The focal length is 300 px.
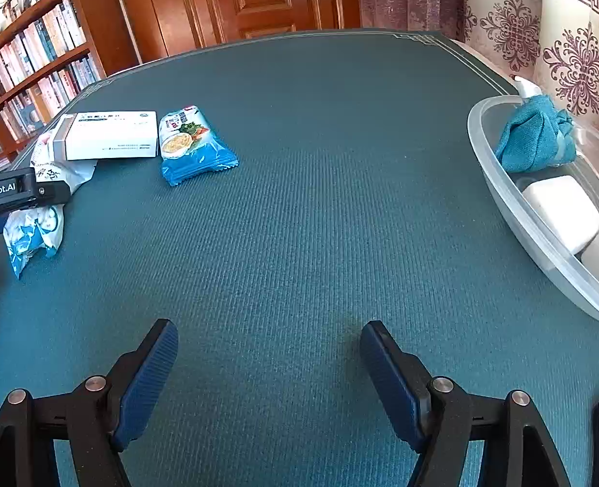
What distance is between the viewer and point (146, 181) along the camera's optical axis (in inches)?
8.31

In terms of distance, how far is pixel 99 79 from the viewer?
0.774 m

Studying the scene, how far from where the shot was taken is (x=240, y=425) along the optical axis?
0.340 feet

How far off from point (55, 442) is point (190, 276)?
12.7 centimetres

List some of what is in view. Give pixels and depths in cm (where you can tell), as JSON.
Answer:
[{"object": "clear plastic bin", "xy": [523, 225]}, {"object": "swab bag", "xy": [34, 225], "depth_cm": 15.1}, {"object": "noodle packet", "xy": [191, 145], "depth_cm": 19.5}, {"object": "teal cloth", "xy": [532, 138]}, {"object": "box", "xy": [106, 135], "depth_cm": 19.6}]

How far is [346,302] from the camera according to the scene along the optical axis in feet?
0.444

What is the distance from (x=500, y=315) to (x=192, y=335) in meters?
0.152

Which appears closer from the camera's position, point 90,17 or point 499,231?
point 499,231

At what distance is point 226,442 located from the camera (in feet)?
0.325

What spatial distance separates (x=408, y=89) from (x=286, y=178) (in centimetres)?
18.7

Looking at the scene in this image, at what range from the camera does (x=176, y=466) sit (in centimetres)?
9.1

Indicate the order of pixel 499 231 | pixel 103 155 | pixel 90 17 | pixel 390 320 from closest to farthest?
pixel 390 320 < pixel 499 231 < pixel 103 155 < pixel 90 17

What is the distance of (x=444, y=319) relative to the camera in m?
0.124

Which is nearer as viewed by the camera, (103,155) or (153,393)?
(153,393)

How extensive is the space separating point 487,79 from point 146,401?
1.501 ft

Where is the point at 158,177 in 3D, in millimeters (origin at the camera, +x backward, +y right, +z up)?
(-213, -110, 53)

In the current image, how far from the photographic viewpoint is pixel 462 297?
0.130 m

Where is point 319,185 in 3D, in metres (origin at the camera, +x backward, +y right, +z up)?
(-0.186, 0.013, 0.037)
